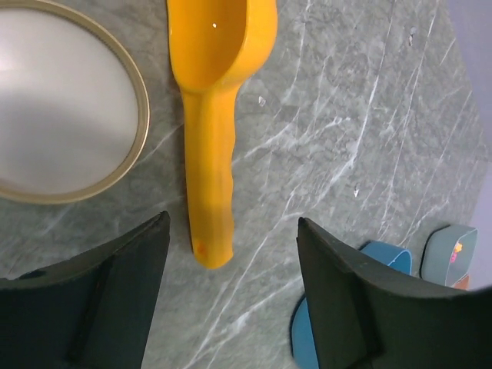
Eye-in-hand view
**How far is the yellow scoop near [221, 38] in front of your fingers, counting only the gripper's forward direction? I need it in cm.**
~6.5 cm

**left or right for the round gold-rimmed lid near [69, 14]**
Left

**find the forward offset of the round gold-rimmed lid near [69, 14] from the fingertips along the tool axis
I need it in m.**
~0.061 m

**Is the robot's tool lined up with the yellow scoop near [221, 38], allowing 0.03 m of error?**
No

